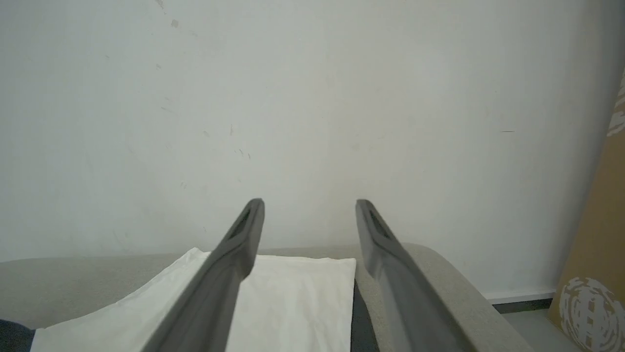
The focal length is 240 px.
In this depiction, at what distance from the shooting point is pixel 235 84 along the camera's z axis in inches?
21.36

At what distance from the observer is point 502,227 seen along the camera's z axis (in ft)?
2.16

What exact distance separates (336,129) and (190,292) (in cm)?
53.8

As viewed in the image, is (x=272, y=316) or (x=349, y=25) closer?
(x=272, y=316)

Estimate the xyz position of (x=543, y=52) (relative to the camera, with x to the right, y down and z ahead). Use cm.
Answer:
(53.2, -27.9, 52.2)

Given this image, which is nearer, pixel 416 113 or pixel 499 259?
pixel 416 113

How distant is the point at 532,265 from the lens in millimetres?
697

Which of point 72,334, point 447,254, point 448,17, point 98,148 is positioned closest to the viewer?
point 72,334

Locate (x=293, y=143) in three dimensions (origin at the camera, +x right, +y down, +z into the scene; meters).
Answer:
(-0.043, -0.073, 0.585)

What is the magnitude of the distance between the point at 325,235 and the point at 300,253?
16.4 cm

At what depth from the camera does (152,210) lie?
24.91 inches

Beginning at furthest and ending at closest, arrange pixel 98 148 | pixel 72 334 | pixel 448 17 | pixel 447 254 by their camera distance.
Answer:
pixel 447 254 > pixel 98 148 > pixel 448 17 > pixel 72 334

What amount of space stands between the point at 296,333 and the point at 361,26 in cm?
57.5

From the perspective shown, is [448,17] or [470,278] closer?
[448,17]

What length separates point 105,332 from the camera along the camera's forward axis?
1.013 feet

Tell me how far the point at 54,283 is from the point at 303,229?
516 millimetres

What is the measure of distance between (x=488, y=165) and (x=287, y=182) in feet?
1.70

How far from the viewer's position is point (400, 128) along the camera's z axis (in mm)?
577

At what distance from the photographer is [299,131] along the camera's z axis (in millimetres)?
576

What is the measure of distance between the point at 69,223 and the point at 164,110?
0.45m

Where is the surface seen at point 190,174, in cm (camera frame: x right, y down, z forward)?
(-30.7, 0.2, 60.4)

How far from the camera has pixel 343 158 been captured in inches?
23.51

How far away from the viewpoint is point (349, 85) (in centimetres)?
54.6
